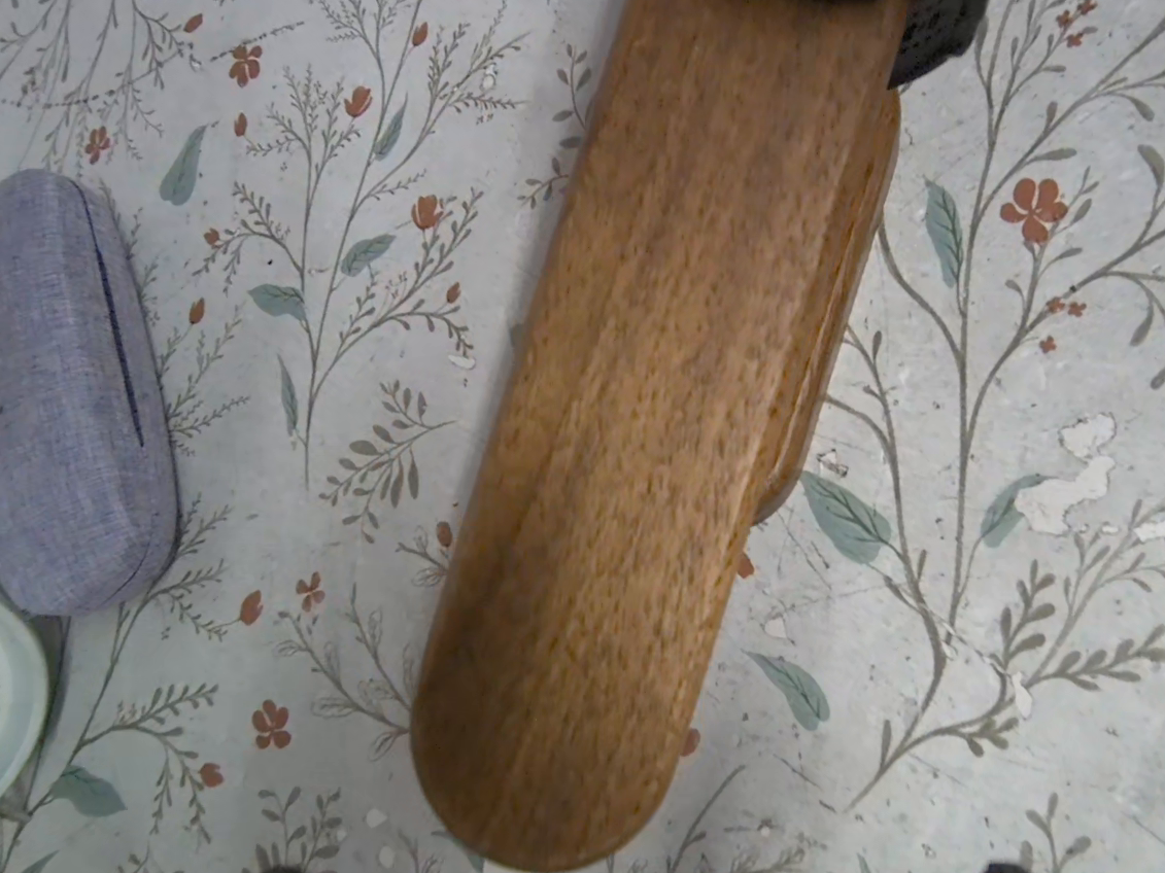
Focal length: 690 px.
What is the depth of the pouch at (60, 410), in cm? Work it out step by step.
True size ≈ 15.1 cm
Endpoints: (11, 176), (102, 607)
Apparent size = sqrt((102 - 11)^2 + (607 - 176)^2) = 441 px
Distance from the camera = focal length * true size / apparent size = 690 * 15.1 / 441 = 23.6 cm
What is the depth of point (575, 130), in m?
0.212
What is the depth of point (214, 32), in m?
0.262
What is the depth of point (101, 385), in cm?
22.7
